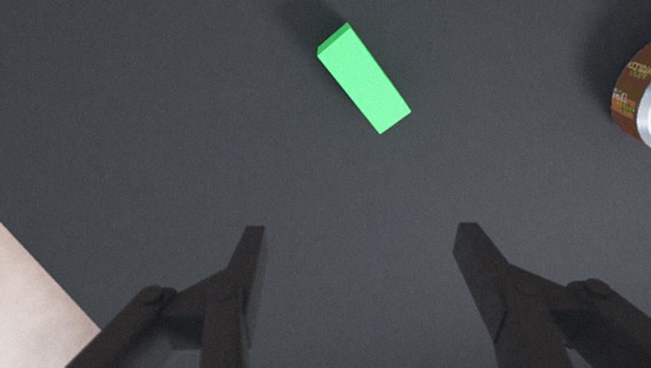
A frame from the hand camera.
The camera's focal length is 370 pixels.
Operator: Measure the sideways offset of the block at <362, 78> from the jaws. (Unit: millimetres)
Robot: 16 millimetres right.
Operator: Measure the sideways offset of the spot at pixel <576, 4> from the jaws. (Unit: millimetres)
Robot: 159 millimetres right.
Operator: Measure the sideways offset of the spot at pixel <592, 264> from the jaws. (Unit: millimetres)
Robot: 256 millimetres right.
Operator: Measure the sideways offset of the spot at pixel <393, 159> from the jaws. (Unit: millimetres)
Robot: 47 millimetres right.
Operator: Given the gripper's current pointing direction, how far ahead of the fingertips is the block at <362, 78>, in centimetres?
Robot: 16.2 centimetres.
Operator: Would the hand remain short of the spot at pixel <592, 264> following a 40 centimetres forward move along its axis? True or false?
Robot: False.
